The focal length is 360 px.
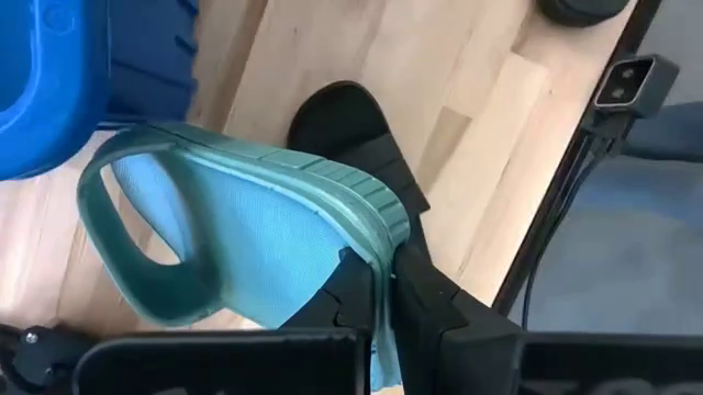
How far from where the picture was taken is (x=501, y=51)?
33.4 cm

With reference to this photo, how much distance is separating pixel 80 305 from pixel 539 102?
465 millimetres

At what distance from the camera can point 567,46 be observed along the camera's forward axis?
33.8cm

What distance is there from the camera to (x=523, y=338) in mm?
35

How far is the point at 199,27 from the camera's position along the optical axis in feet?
0.925

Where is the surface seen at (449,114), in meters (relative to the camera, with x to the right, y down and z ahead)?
(0.092, -0.083, 0.341)

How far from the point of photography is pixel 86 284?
0.309 m

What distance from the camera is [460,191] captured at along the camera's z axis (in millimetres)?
355

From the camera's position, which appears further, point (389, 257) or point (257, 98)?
point (257, 98)

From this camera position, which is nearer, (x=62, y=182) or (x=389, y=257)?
(x=389, y=257)

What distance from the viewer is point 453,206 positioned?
14.06 inches

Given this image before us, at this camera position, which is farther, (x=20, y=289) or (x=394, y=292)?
(x=20, y=289)

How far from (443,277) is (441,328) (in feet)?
0.076

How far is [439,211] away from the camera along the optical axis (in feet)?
1.171

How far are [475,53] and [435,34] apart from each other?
0.042 meters

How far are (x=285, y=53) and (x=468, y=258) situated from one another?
0.880 ft

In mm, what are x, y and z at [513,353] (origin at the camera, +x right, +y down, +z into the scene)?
(16, 16, 36)

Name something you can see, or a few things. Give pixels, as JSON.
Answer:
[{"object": "strap", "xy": [108, 230]}]
